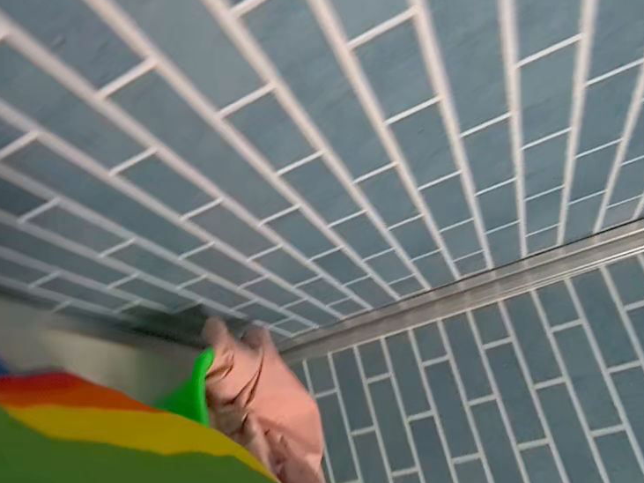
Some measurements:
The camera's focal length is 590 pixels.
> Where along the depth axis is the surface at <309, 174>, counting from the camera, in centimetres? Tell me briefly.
About 45.6 centimeters from the camera.
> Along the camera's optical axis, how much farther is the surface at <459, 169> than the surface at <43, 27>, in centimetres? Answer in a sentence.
The surface at <459, 169> is farther by 27.3 centimeters.
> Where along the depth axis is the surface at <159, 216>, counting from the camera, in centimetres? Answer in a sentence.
I'd say 44.4 centimeters.
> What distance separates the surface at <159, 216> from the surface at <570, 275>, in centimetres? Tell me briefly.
Roughly 60.2 centimeters.
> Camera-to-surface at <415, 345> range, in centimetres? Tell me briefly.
89.2 centimeters, roughly.
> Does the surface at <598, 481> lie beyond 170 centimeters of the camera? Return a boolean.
False
